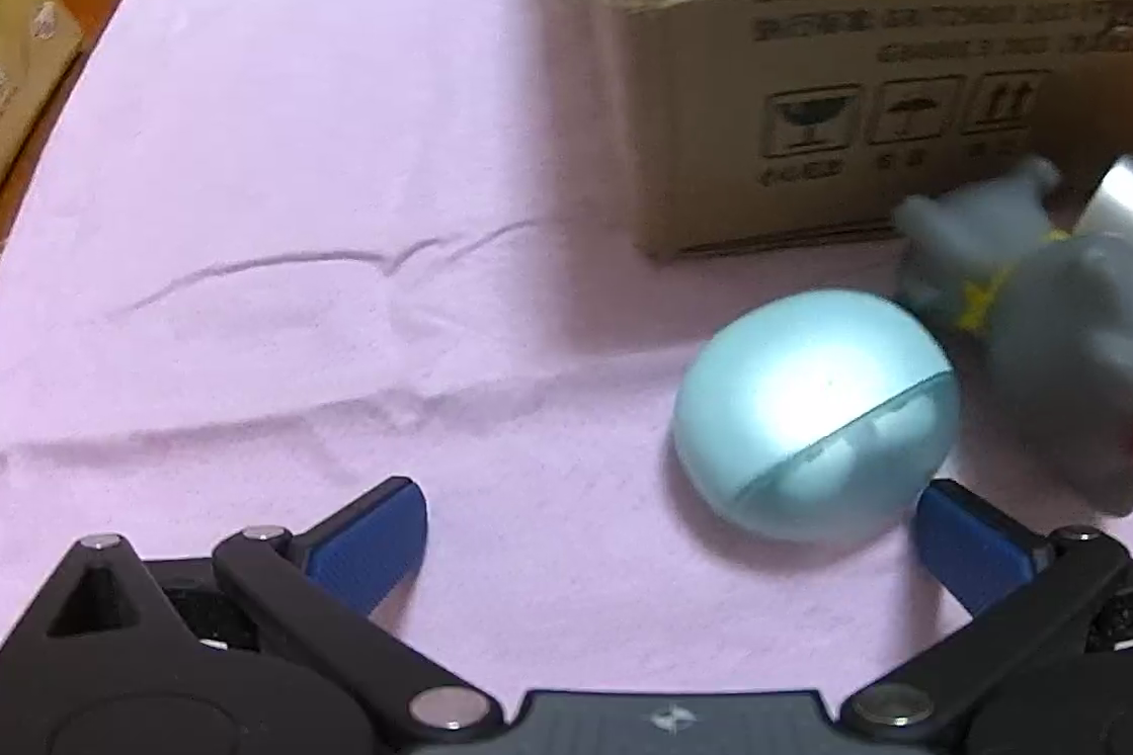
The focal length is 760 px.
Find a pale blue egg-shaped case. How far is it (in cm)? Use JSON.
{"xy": [813, 412], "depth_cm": 13.0}
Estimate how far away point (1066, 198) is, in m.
0.192
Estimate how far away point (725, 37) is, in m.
0.129
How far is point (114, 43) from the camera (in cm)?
25.5
